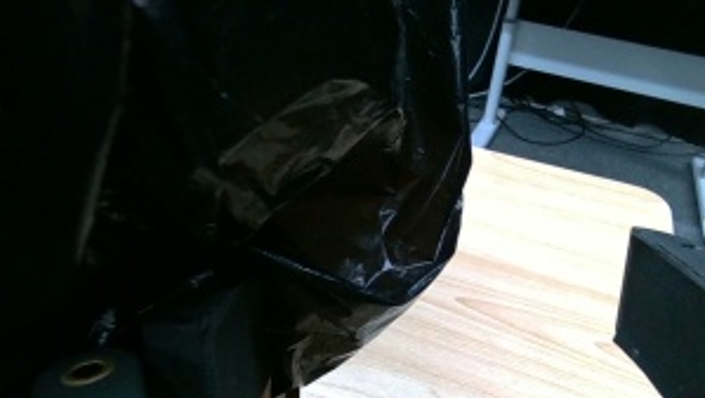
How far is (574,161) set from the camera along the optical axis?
163.0 centimetres

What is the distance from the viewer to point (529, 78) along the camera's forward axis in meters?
1.954

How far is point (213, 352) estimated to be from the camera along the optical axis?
65 millimetres

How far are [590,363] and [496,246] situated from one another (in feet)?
0.310

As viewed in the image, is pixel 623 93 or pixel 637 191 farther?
pixel 623 93

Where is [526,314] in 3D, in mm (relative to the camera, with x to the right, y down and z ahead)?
(95, 63, 267)

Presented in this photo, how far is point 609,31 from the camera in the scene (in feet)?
5.425

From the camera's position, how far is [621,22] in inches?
63.76

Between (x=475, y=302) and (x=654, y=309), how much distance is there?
0.196m

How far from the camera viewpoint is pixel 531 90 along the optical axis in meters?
1.966

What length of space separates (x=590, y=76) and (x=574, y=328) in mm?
1529

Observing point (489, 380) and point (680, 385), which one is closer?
point (680, 385)

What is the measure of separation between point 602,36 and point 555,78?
1.225ft

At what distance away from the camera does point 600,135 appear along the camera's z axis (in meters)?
1.784

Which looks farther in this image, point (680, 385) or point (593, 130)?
point (593, 130)

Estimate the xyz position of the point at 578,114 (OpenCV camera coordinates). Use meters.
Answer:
(0.863, -0.324, 1.886)

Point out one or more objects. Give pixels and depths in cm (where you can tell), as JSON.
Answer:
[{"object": "bag", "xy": [262, 154]}, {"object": "table", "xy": [522, 330], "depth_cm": 25.8}]

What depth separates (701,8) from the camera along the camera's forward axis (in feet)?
4.825
